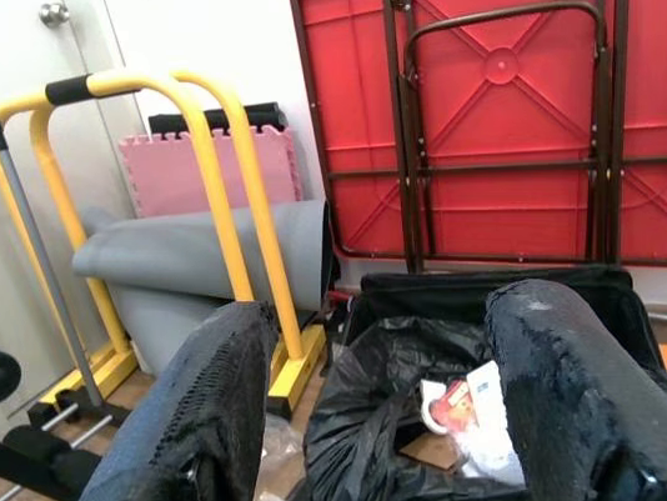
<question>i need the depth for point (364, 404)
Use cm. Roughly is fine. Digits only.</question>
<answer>79</answer>
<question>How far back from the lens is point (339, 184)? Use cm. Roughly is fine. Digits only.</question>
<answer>127</answer>
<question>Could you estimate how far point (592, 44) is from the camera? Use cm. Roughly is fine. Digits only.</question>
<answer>94</answer>
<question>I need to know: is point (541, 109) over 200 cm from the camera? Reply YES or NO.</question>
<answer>NO</answer>
